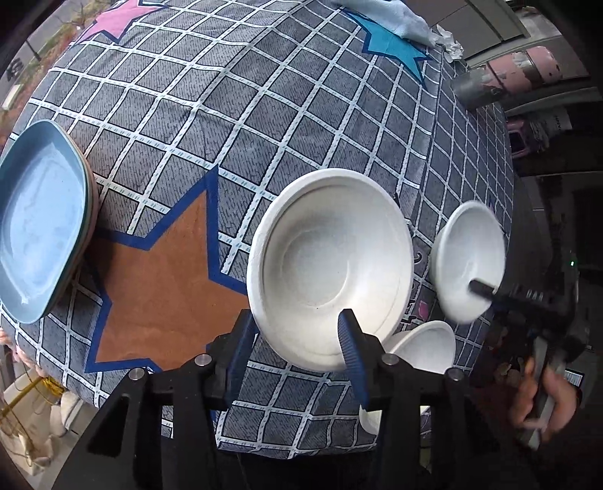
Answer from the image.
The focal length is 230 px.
How far is the spot at pixel x=249, y=337 from the white bowl seen at x=332, y=267? Answer: About 8.6 centimeters.
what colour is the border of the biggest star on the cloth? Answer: The border is dark blue.
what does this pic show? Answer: A wrist camera view of a black gripper above white bowls and a blue-topped stack of dishes on a grid-patterned tablecloth with stars.
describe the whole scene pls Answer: A black two-finger gripper is over a table covered with a grid-patterned cloth with star shapes on it. Several white bowls sit near the middle and right, and a stack of dishes with a light blue one on top is at the left. On the right, a hand is holding another dark gripper-like device near one of the bowls.
